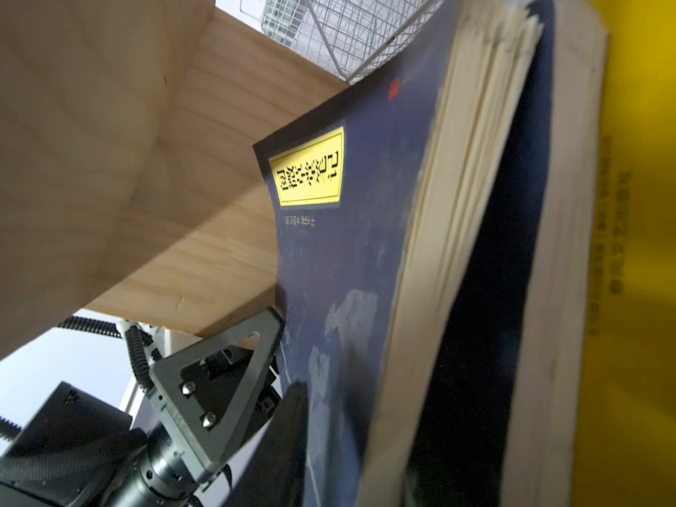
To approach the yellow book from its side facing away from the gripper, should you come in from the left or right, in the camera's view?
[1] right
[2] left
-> 1
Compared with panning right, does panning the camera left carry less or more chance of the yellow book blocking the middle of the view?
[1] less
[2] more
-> 1
